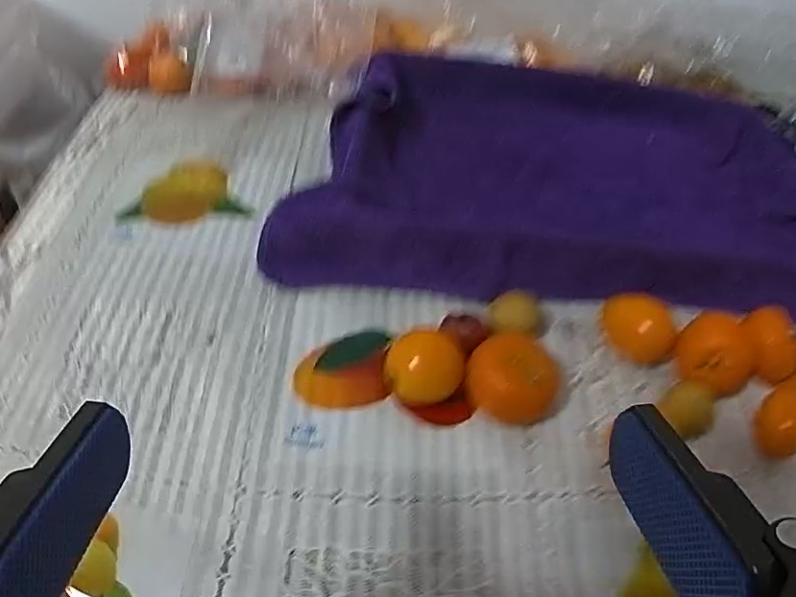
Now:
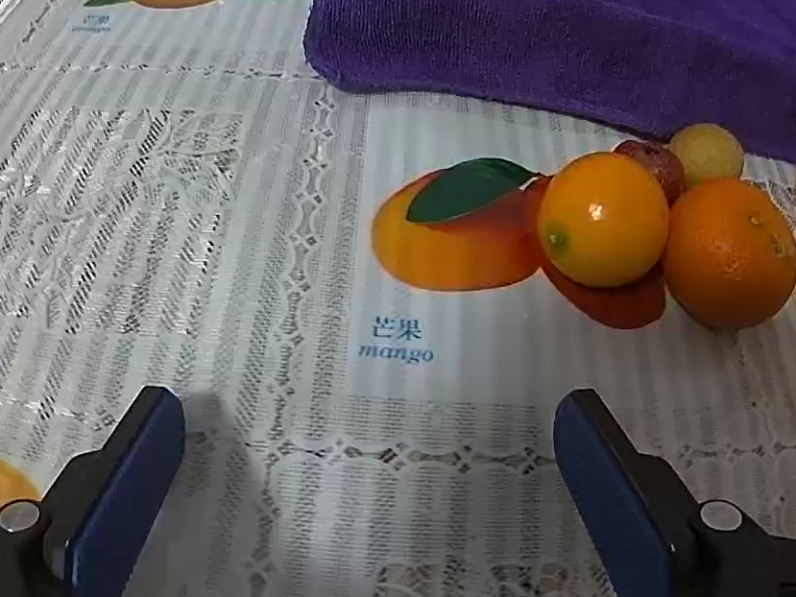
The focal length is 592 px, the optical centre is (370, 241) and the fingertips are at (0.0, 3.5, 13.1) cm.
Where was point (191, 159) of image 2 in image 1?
[192, 334]
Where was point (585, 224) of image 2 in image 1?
[406, 372]
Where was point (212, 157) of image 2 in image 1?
[204, 333]
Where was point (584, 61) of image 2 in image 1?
[431, 259]
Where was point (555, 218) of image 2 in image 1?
[392, 367]
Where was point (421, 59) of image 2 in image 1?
[327, 266]
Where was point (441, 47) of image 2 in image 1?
[339, 258]
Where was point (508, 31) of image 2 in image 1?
[378, 246]
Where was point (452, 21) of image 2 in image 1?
[344, 243]
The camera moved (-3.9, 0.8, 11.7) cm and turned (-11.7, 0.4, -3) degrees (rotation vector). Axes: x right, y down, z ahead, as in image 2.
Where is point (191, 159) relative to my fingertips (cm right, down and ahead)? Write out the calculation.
In image 1: (192, 334)
Lens distortion: too large to triangulate
Estimated depth ≈ 16.1 cm
Right of the camera = (x − centre x) × depth ÷ focal length = (191 − 370) × 16.1 ÷ 592 = -4.9 cm
Down from the camera = (y − centre y) × depth ÷ focal length = (159 − 241) × 16.1 ÷ 592 = -2.2 cm
From the fingertips = (right, down, depth) − fingertips = (-4.9, -2.2, 16.1) − (0.0, 3.5, 13.1) = (-4.9, -5.7, 3.0) cm
Would closing now pinch that exact spot? no
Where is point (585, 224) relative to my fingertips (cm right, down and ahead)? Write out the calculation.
In image 1: (406, 372)
Lens distortion: small
Without the rotation = (406, 372) rotated by (11.7, -0.4, 3) degrees = (397, 251)
Shift in x = 397 − 585 = -188 px
Pixels from centre = 397 − 370 = 27 px
Depth = (focal length × move right − pixels from centre × move ahead) ÷ shift = (592 × (-3.9) − 27 × 11.7) ÷ (-188) = (-2308.8 − 315.9) ÷ (-188) = -2624.7 ÷ (-188) = 14.0 cm
Right of the camera ≈ 5.3 cm
Down from the camera ≈ -0.4 cm
From the fingertips = (right, down, depth) − fingertips = (5.3, -0.4, 14.0) − (0.0, 3.5, 13.1) = (5.3, -3.9, 0.9) cm
Would closing now pinch that exact spot? no
